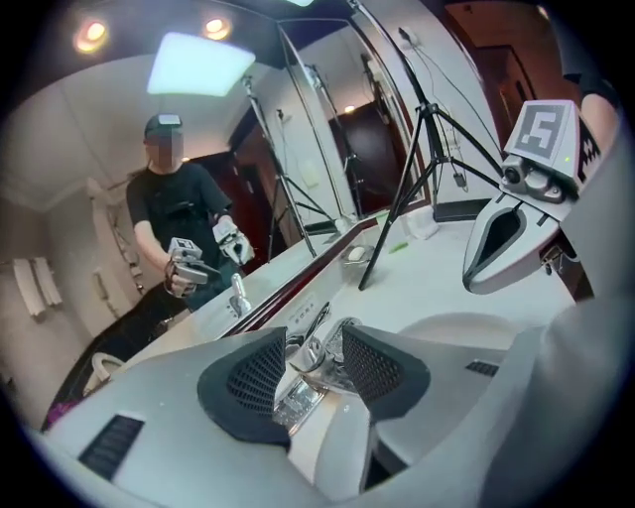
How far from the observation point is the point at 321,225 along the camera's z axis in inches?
39.08

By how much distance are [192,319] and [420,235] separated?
1.038 m

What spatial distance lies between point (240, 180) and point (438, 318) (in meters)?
2.062

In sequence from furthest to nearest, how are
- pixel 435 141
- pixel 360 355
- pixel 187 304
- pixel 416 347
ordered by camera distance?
1. pixel 187 304
2. pixel 435 141
3. pixel 360 355
4. pixel 416 347

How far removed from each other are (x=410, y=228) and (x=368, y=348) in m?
0.611

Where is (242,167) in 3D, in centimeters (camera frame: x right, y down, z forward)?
(-90.7, -105.6, 161.3)

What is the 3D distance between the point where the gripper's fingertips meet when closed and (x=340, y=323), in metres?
0.235

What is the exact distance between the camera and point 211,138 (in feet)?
4.111

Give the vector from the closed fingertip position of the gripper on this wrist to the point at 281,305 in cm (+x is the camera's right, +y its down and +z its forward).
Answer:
(-7.3, 4.8, 16.1)

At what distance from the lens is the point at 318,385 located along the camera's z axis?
0.537ft

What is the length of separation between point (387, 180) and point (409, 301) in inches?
25.89

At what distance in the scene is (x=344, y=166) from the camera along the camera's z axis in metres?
0.734

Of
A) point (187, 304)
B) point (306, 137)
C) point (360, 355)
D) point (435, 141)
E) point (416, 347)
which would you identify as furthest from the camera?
point (306, 137)

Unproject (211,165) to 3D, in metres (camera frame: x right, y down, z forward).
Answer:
(-1.161, -0.974, 1.343)

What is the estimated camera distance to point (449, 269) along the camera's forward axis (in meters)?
0.325

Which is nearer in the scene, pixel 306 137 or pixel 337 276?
pixel 337 276

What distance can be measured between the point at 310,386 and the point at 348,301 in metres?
0.224

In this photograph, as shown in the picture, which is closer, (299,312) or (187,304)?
(299,312)

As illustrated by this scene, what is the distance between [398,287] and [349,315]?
0.148 meters

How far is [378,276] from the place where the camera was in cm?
42.8

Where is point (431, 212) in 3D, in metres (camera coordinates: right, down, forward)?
(0.488, -0.165, 0.529)

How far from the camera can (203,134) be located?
1.169 metres

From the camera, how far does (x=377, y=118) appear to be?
0.587m

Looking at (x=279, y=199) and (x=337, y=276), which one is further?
(x=279, y=199)

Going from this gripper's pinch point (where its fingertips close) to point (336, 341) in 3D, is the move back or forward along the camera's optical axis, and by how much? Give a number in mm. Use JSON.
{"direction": "forward", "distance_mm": 162}

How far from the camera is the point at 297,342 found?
0.589 feet

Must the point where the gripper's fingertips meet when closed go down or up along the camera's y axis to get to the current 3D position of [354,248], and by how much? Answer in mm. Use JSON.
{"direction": "up", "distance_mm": 63}
